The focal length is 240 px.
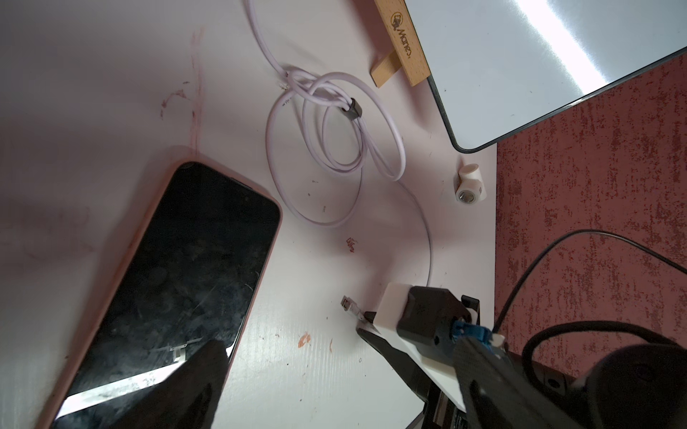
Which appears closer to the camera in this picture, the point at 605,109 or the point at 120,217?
the point at 120,217

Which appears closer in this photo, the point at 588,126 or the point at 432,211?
the point at 432,211

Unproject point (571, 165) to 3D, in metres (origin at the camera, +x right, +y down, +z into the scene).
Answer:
(0.581, -0.112, 0.607)

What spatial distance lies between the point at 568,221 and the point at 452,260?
0.405 m

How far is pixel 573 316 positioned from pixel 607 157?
0.365m

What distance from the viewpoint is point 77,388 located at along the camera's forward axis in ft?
0.360

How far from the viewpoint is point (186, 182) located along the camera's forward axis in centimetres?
13.9

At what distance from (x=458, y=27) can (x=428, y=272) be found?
0.959 feet

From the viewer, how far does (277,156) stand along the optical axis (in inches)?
7.47

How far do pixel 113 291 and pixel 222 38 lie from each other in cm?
15.5

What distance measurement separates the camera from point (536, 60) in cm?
24.1

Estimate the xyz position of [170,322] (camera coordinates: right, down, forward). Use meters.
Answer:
(-0.094, 0.057, 0.133)

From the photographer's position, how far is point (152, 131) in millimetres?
135

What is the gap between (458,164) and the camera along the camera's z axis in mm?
463

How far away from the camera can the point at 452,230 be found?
0.441m

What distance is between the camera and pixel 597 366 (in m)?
0.119

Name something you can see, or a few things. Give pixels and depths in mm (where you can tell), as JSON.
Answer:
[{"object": "charging cable", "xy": [335, 148]}, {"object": "dark clip", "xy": [352, 109], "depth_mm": 224}]

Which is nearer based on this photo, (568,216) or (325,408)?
(325,408)
